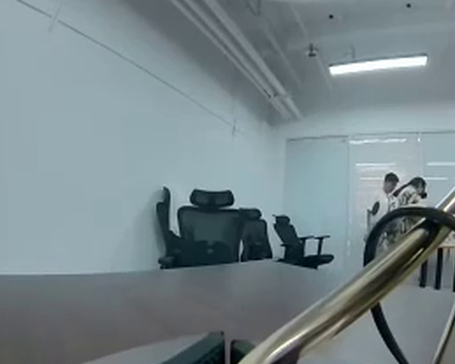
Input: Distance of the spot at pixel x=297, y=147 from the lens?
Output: I'd estimate 4.3 m.
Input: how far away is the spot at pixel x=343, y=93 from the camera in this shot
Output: Around 4.0 m.
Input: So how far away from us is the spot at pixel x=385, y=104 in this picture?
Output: Approximately 3.6 m.
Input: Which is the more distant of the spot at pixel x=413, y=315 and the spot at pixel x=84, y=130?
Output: The spot at pixel x=84, y=130 is further away.
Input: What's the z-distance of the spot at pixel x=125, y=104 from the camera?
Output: Close to 2.0 m.
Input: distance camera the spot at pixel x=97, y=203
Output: The depth is 1.8 m.
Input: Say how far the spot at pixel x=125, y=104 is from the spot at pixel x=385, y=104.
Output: Estimated: 3.6 m.
